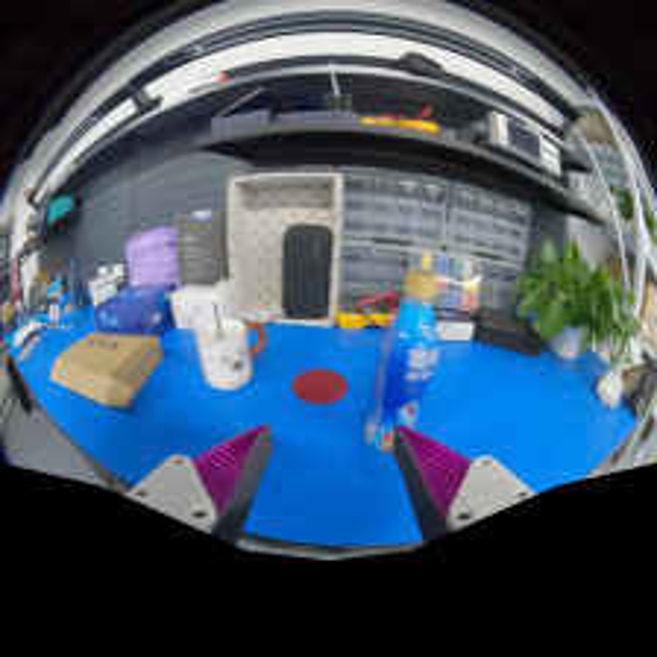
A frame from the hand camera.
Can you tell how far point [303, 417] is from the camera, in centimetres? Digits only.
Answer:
34.4
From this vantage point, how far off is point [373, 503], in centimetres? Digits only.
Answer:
22.4
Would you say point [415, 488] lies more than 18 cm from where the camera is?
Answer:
no
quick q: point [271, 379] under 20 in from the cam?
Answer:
yes
